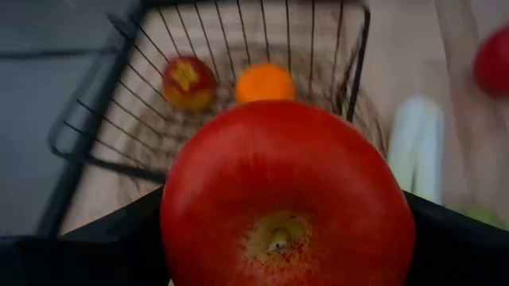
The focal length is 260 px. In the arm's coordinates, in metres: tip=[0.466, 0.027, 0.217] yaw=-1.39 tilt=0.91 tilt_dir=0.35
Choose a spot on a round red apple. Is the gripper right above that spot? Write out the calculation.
Round red apple: at (286, 195)
Spot straight below the gripper: (280, 190)
Offset right in the picture: about 0.007 m
Offset up in the picture: about -0.018 m
Picture right, in the arm's axes = (cos(yaw), sin(yaw)) = (cos(-1.39), sin(-1.39)) = (0.180, -0.984)
Picture up, in the arm's axes = (-sin(yaw), cos(yaw)) = (0.984, 0.180)
Move = offset right * picture right + offset up * picture up = 0.007 * (0.180, -0.984) + (-0.018) * (0.984, 0.180) = (-0.016, -0.010) m
New position = tip + move = (0.466, 0.027) + (-0.016, -0.010) = (0.450, 0.017) m
Length of the move = sqrt((-0.016)^2 + (-0.010)^2) = 0.019 m
Lined up (within 0.02 m)? 0.019 < 0.02, so yes
